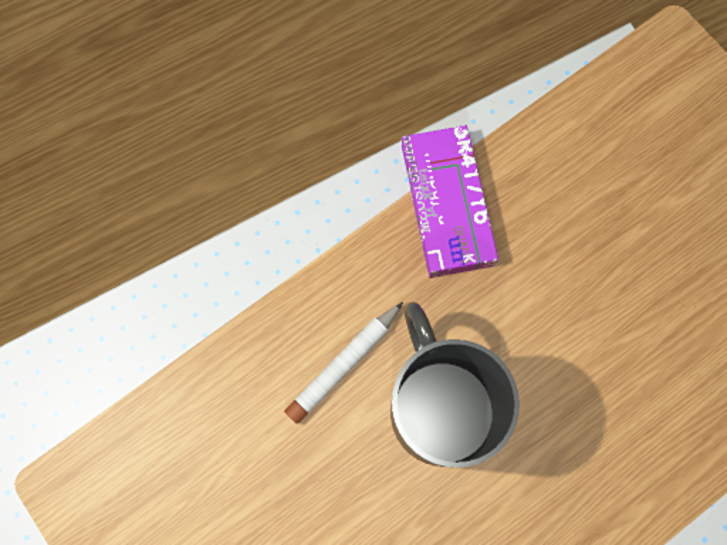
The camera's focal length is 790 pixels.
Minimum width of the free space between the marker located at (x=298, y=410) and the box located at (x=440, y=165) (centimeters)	3
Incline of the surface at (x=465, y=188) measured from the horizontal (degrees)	0
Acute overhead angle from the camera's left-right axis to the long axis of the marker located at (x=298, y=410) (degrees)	46
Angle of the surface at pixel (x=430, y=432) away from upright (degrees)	90
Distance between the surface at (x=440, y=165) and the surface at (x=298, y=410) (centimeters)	21
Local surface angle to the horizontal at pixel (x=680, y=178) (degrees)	0
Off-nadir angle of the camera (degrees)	14
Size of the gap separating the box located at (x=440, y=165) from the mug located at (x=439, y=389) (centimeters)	4
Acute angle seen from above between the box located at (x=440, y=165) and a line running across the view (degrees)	79
